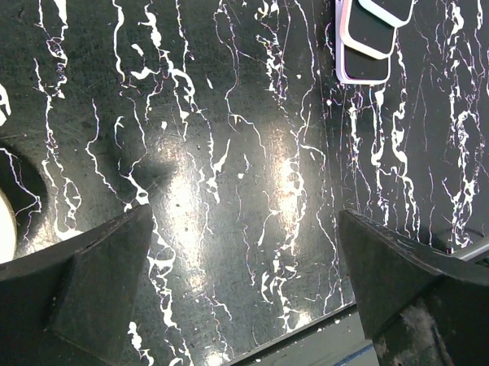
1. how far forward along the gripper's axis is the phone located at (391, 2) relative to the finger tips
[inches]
11.1 inches
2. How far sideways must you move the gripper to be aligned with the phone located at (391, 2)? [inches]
6.0 inches right
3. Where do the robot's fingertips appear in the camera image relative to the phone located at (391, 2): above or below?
below
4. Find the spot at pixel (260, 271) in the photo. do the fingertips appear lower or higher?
higher
